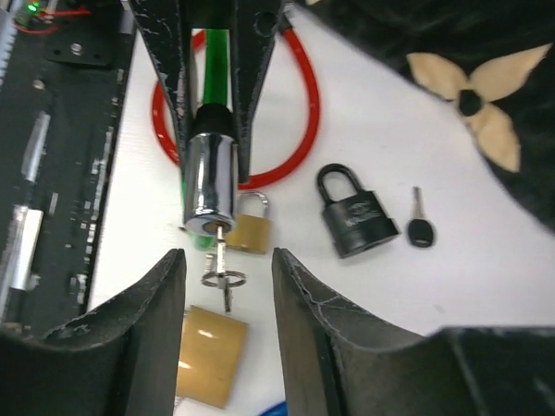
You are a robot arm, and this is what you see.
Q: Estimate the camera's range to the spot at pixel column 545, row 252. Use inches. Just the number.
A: 16.6
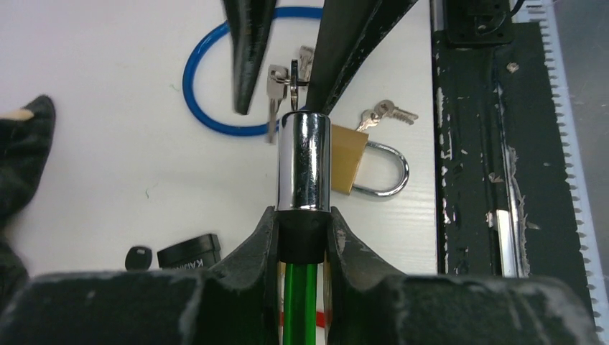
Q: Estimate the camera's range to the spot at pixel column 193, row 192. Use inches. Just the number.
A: 13.3
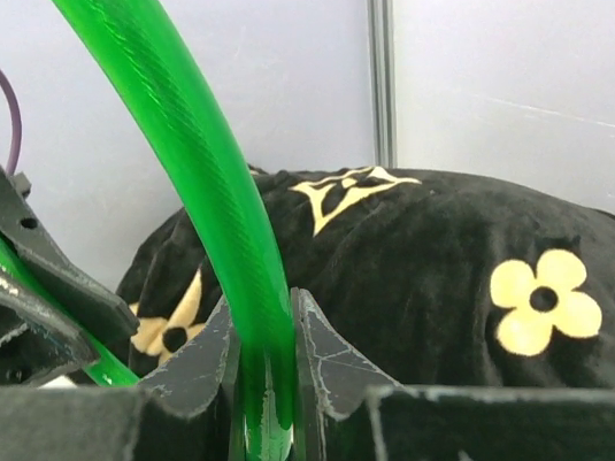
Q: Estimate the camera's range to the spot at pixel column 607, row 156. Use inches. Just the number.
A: 23.6
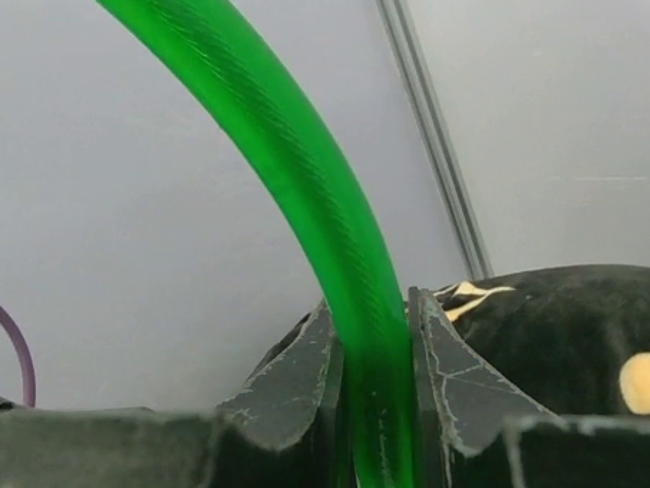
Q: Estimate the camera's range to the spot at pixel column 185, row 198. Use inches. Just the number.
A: 31.0
